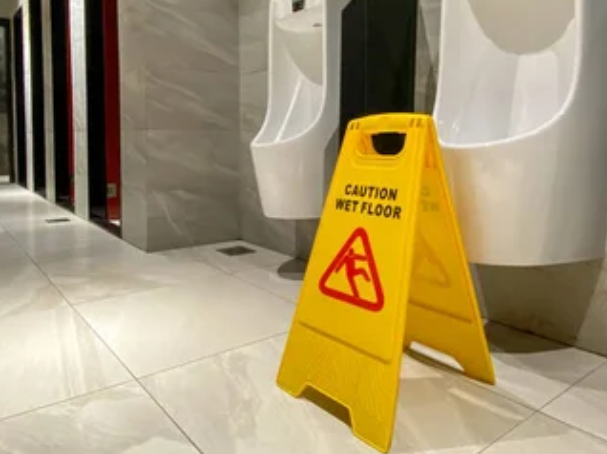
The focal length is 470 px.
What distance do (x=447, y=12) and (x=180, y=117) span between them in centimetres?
163

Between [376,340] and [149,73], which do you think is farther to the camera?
[149,73]

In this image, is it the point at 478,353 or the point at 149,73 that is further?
the point at 149,73

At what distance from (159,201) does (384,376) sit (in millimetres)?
1892

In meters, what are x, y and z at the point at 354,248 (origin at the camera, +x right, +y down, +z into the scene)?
(0.12, 0.04, 1.15)

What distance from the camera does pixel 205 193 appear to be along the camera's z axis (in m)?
2.73

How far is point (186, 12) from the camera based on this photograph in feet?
8.11

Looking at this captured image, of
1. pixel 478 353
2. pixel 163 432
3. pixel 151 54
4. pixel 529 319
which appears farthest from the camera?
pixel 151 54

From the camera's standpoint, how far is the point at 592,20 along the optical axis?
1.16 m

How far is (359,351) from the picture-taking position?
1092 millimetres

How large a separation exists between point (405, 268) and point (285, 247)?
1594 mm

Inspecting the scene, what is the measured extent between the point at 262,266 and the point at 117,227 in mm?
1297

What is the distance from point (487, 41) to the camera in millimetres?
1414

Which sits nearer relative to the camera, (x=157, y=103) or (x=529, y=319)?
(x=529, y=319)

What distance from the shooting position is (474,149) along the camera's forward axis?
1.17 meters

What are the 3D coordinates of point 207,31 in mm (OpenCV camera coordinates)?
(-566, -1151, 2567)

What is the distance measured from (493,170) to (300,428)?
743 millimetres

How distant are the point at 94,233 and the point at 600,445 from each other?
2.94m

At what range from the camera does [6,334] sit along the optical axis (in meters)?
1.50

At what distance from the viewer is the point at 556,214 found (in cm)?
119

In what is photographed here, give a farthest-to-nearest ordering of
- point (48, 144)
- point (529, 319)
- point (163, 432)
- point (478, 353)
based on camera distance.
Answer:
1. point (48, 144)
2. point (529, 319)
3. point (478, 353)
4. point (163, 432)

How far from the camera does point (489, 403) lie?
1215 mm

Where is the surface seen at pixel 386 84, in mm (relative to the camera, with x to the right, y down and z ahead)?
(300, -532, 1679)
